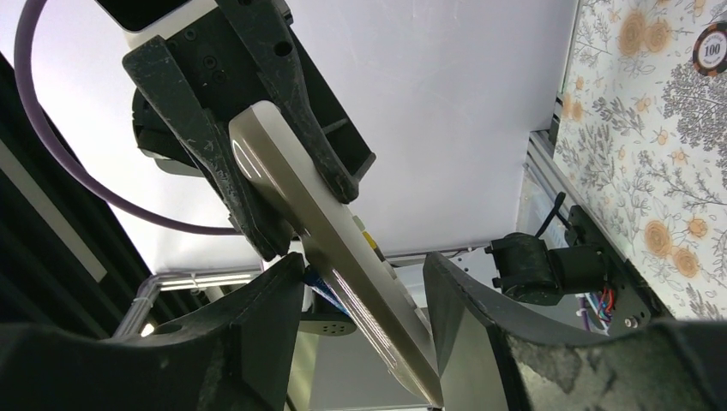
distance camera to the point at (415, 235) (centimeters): 88
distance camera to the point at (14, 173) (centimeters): 163
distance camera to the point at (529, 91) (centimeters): 66
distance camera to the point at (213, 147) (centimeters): 14
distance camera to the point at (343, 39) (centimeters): 60
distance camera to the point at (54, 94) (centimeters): 67
